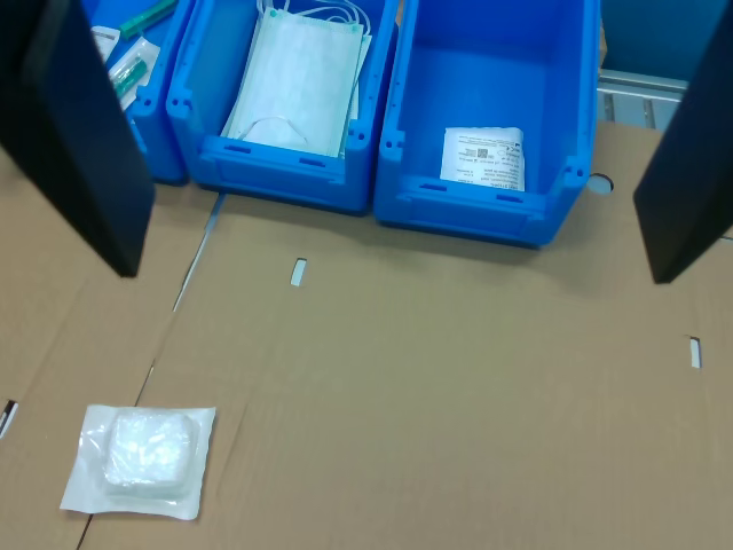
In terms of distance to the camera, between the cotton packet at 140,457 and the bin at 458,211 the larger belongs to the bin.
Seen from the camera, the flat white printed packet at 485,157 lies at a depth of 60.2cm.
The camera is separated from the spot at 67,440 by 47.5cm.
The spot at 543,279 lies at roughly 58.0cm from the camera.
